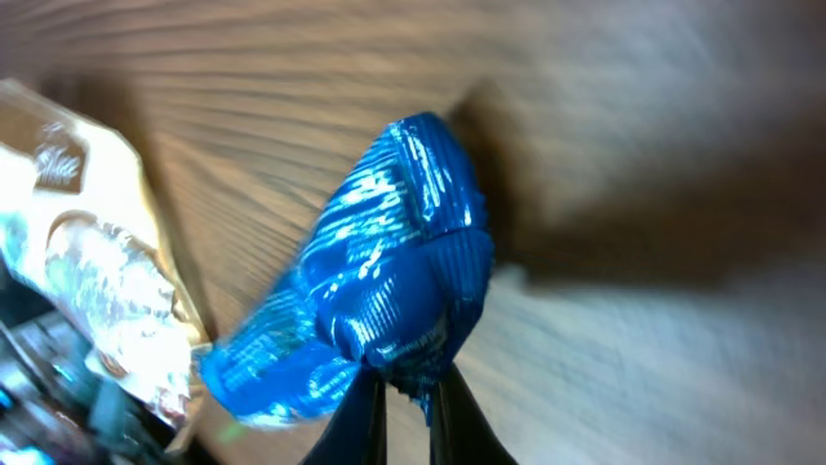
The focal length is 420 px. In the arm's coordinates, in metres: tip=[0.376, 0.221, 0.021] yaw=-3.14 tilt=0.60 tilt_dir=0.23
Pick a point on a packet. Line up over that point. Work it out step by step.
Packet: at (84, 240)
Going straight down, the gripper lands at: (470, 307)
Error right in the image ≈ -0.222 m
Error up in the image ≈ -0.048 m (measured parallel to the ground, though from here the point appears above the landing spot)
Image right, in the arm's axes = (cos(yaw), sin(yaw)) = (cos(-3.14), sin(-3.14)) = (-1.000, -0.002)
Image up, in the arm's axes = (-sin(yaw), cos(yaw)) = (0.002, -1.000)
Move = error right × image right + error up × image up = -0.222 × (-1.000, -0.002) + (-0.048) × (0.002, -1.000) = (0.222, 0.048) m
Goal = tip + move = (0.376, 0.221) + (0.222, 0.048) = (0.598, 0.269) m
Length of the move = √(0.222² + 0.048²) = 0.227 m
Lined up before moving (within 0.02 m)? 0.227 ≥ 0.02, so no
